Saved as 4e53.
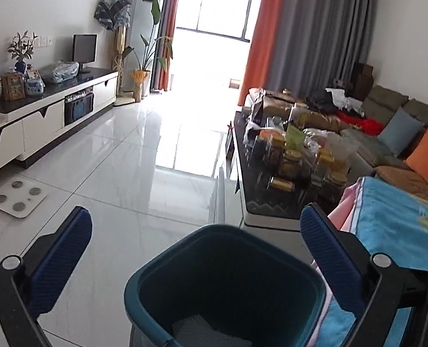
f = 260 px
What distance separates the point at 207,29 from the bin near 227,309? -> 380cm.
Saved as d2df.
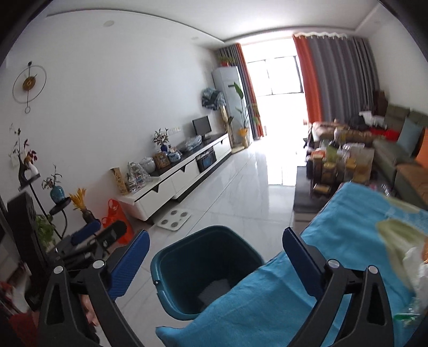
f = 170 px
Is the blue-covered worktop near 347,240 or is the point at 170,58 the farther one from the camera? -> The point at 170,58.
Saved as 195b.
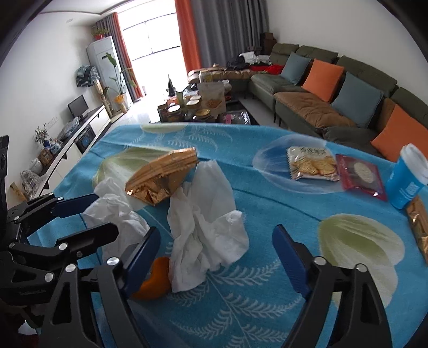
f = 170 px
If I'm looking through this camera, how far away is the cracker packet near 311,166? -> 17cm.
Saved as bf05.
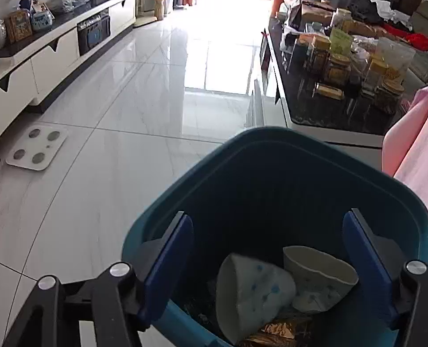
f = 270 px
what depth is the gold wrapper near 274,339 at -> 25cm.
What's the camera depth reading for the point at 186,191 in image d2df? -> 196cm.
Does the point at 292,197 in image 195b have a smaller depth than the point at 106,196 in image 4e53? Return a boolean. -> True
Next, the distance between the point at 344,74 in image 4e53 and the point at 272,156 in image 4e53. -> 307cm.
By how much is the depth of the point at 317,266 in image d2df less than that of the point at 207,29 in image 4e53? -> 332cm.
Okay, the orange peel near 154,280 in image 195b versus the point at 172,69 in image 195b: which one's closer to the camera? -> The orange peel near 154,280 in image 195b.
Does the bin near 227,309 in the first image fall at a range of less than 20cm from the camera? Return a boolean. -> False
